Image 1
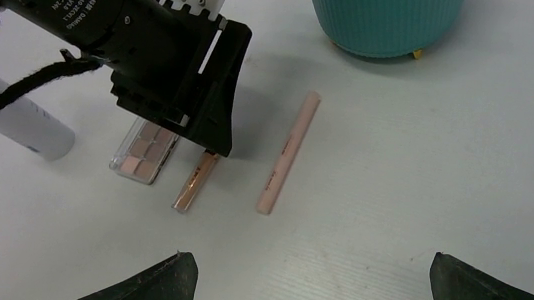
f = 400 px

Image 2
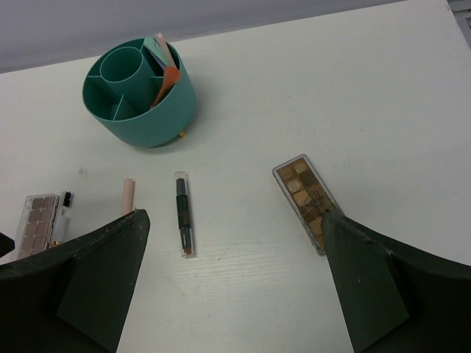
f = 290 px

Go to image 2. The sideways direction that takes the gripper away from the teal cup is right.
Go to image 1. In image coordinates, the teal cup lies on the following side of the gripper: right.
